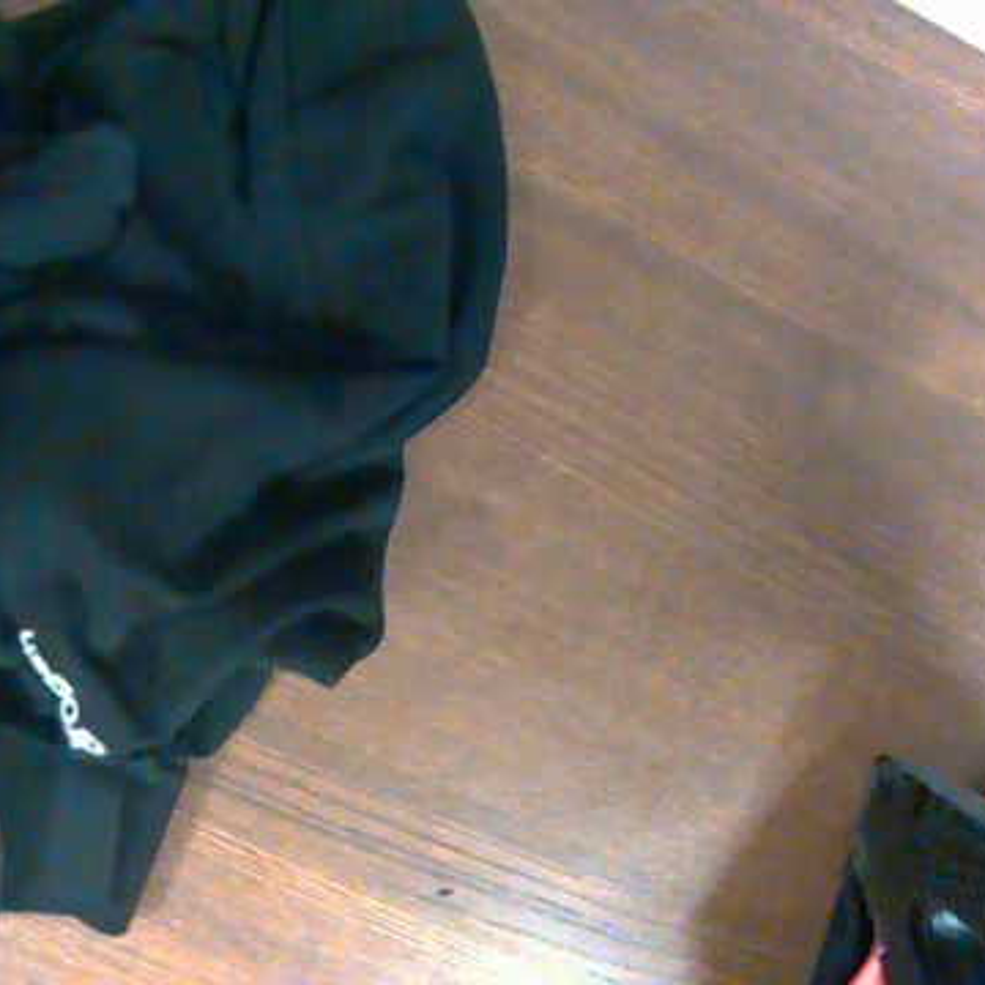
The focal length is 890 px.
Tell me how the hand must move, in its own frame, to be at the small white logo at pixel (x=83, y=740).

left by 10.9 centimetres, then down by 11.7 centimetres, then forward by 14.1 centimetres

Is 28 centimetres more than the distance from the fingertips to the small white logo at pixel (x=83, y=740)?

yes

